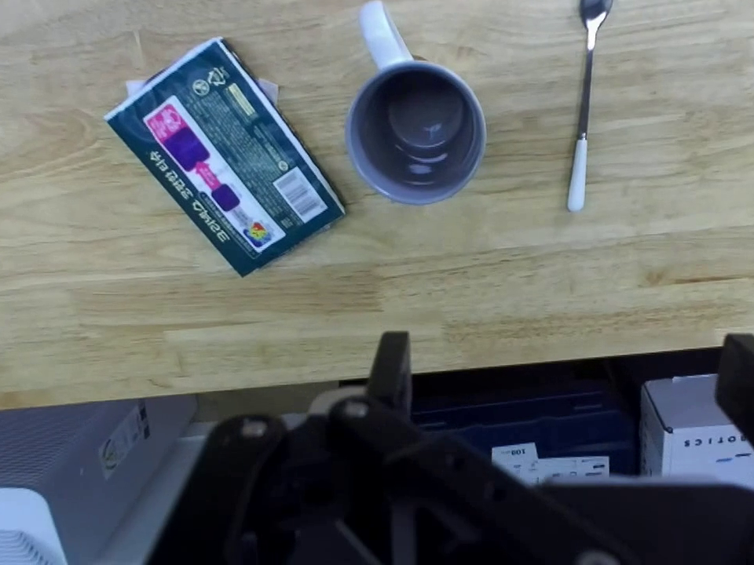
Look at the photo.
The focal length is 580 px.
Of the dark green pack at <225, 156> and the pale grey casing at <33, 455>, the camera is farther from the pale grey casing.
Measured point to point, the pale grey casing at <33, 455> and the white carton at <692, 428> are 41.1 in apart.
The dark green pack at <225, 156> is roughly 4.3 in across.
